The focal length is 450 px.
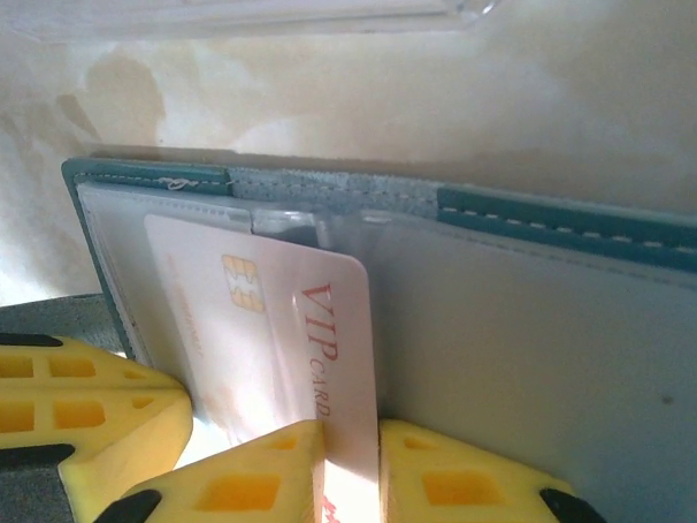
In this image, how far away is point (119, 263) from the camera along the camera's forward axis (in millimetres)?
110

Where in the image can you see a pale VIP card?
[270,335]

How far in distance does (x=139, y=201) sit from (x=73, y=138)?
0.037 metres

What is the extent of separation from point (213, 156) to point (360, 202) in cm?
3.5

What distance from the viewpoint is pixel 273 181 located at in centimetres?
8.1

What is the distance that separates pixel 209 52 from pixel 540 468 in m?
0.090

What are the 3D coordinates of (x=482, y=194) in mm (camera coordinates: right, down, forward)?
(19, -9, 63)

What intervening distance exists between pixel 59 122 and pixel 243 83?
6.6 centimetres

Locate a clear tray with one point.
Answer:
(328,6)

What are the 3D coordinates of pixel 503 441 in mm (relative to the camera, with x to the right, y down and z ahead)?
(26, 30, 75)

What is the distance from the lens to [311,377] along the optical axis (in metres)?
0.087

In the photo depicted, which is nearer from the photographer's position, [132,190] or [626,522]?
[626,522]

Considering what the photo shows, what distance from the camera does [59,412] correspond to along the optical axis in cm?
9.8

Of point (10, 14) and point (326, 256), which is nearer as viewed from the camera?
point (326, 256)

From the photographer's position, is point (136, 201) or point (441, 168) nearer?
point (441, 168)

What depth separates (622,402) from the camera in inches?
2.43

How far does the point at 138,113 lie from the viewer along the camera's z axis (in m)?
0.096

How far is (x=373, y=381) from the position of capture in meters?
0.078

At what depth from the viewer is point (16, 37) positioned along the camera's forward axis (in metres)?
0.108
